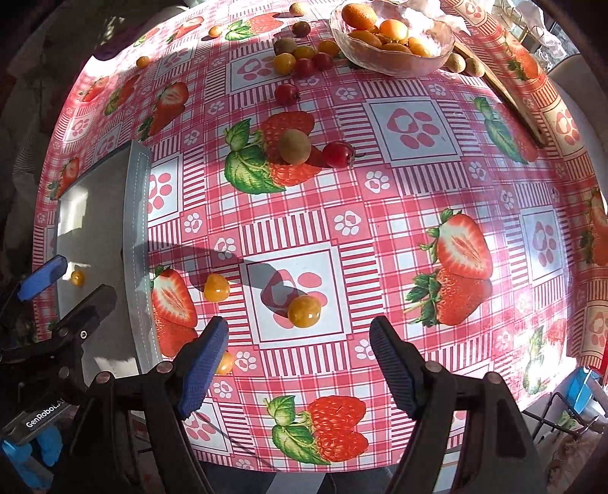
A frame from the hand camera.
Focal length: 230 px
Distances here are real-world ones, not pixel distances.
As the crow flies, the point at (122, 336) to the point at (114, 279) is 6.7 cm.
The camera is separated from the point at (128, 122) by 22.8 cm.
The range from the camera to the point at (427, 119) is 16.1 cm.
Seen from the camera, the point at (114, 279) lies at a depth of 20.6 cm.
